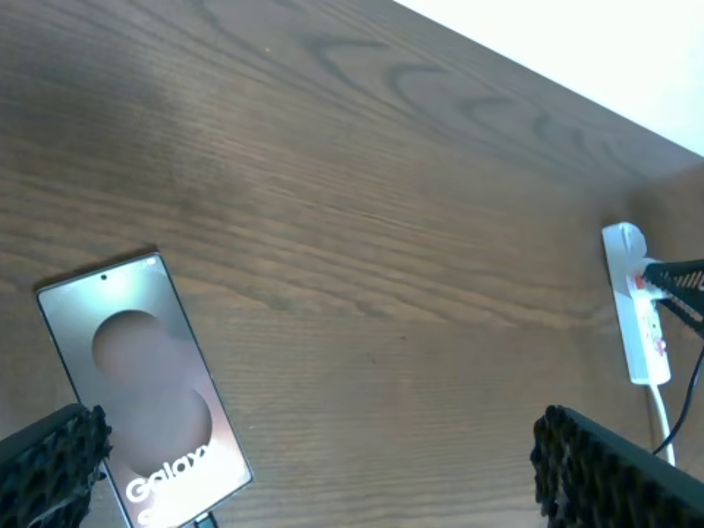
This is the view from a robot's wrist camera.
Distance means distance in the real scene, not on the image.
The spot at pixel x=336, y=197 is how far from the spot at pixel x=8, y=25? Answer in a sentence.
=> A straight line from the spot at pixel x=8, y=25 to the spot at pixel x=336, y=197 would be 26.0 centimeters long.
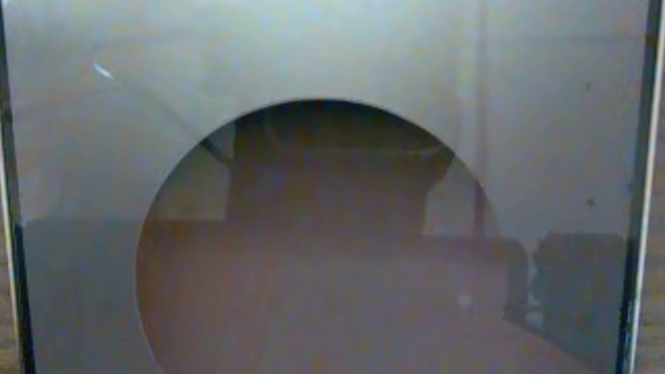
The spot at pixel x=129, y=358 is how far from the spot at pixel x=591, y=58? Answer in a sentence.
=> A straight line from the spot at pixel x=591, y=58 to the spot at pixel x=129, y=358 would be 7.2 centimeters long.
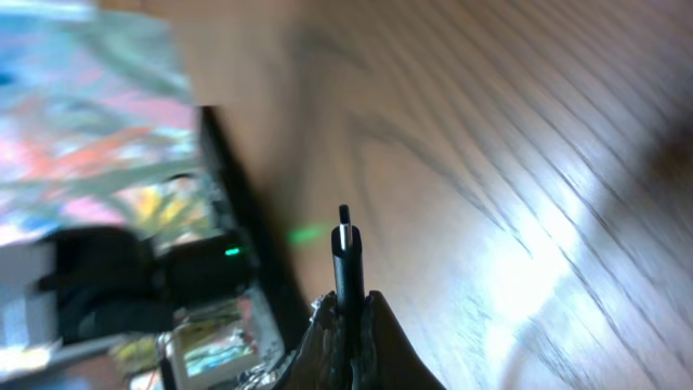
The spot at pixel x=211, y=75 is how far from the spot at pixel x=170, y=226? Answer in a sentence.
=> A straight line from the spot at pixel x=170, y=226 to the spot at pixel x=211, y=75 would be 94.1 centimeters long.
